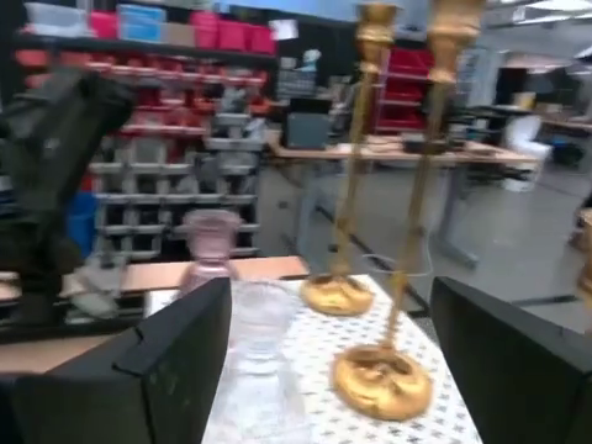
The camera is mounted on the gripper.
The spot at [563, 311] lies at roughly 2.3 m from the camera.
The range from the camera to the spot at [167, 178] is 2.1 m.
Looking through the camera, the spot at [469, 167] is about 2.7 m away.
